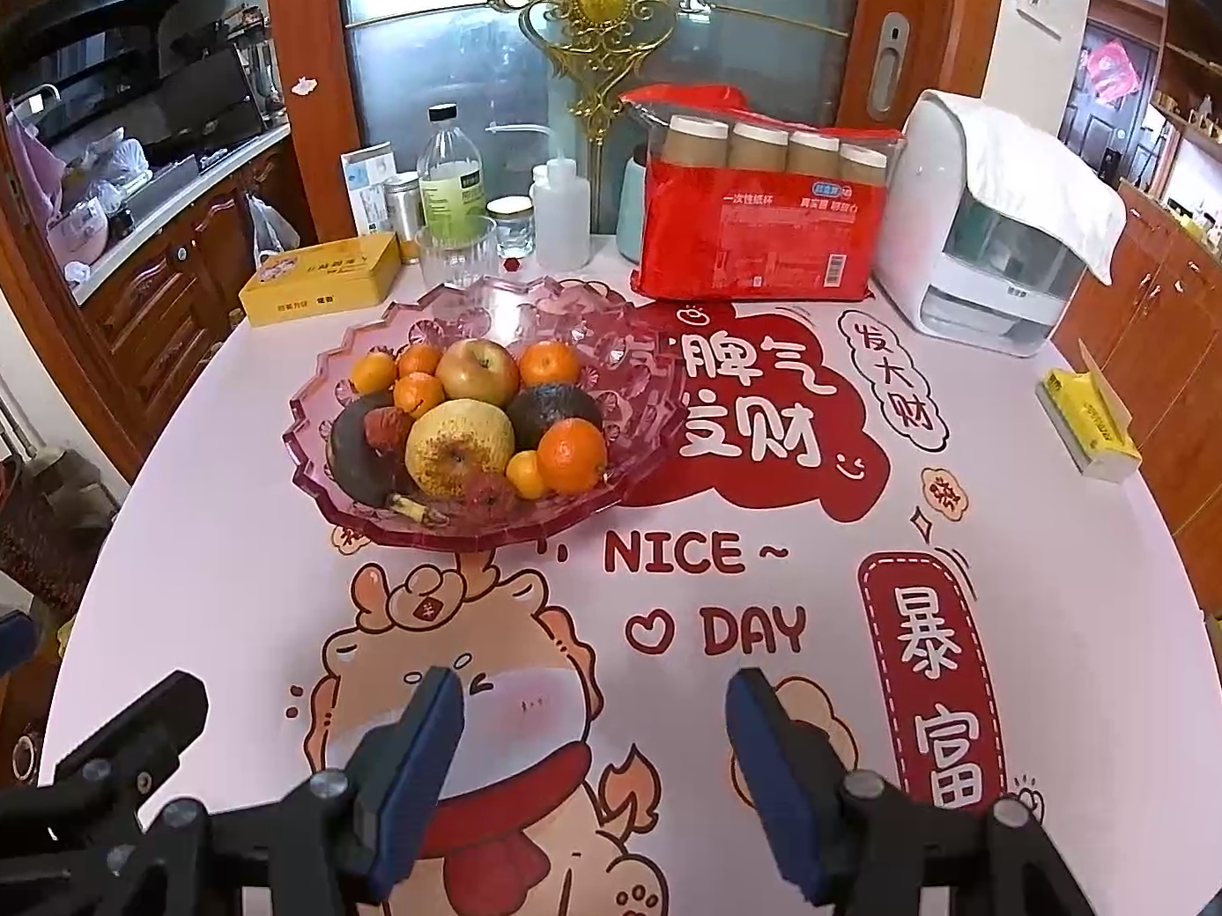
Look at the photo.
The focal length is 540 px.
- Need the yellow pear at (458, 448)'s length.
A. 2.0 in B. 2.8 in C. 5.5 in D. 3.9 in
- B. 2.8 in
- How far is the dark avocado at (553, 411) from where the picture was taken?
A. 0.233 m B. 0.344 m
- B. 0.344 m
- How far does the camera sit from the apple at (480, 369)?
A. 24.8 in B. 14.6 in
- B. 14.6 in
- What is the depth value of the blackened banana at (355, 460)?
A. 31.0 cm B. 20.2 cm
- A. 31.0 cm
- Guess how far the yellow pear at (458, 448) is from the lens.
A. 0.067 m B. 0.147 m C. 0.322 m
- C. 0.322 m
